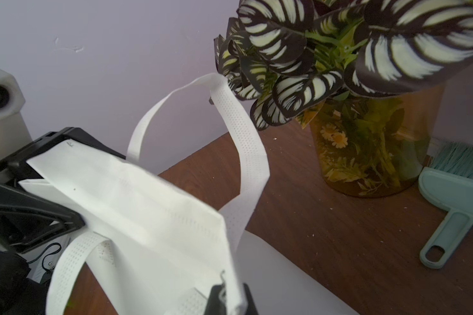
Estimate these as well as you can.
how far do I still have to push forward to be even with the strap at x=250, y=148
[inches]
Approx. 4in
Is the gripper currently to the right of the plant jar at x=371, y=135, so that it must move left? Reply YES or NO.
NO
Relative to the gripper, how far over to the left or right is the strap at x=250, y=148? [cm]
Right by 2cm
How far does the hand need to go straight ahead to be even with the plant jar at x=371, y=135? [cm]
Approx. 20cm
